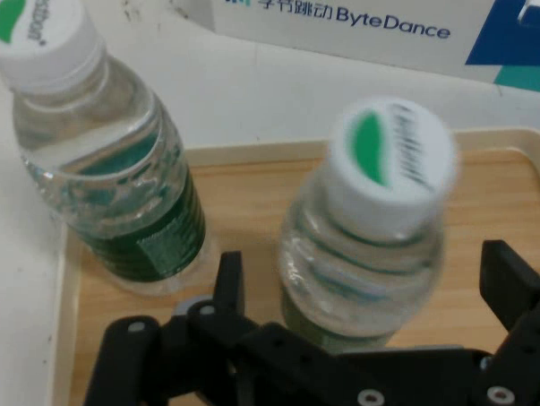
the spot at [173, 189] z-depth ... 22.3 cm
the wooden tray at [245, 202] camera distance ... 33.6 cm
